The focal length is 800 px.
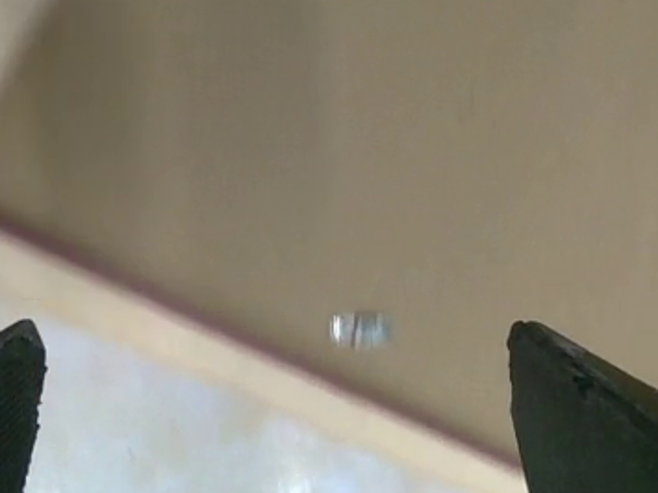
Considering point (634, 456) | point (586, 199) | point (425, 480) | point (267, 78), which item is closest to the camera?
point (634, 456)

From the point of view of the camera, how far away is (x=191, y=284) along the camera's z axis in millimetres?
244

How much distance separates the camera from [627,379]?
11.7cm

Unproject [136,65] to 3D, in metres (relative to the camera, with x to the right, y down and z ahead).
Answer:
(-0.052, -0.049, 0.212)

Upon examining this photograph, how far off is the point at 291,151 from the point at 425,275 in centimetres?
7.2

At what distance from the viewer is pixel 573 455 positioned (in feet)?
0.39

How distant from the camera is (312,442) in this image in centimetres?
29.0

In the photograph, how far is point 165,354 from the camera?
250mm

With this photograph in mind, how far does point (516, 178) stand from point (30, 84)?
164 millimetres

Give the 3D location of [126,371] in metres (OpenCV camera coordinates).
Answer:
(-0.063, 0.039, 0.247)

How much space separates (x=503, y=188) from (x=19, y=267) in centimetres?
16.2

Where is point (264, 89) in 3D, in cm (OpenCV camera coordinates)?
(-1.9, -4.5, 23.0)

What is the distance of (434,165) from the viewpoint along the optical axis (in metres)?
0.27

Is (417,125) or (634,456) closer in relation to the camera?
(634,456)

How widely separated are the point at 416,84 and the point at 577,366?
0.15 m

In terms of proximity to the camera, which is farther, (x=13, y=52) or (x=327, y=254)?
(x=327, y=254)

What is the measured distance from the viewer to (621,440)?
0.338 ft

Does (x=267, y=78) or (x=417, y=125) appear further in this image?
(x=417, y=125)

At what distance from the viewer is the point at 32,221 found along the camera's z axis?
0.707 ft

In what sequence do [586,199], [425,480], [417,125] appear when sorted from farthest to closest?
[425,480]
[586,199]
[417,125]

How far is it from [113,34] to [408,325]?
0.471 ft

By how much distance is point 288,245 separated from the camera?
0.832 ft

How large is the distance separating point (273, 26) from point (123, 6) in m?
0.04
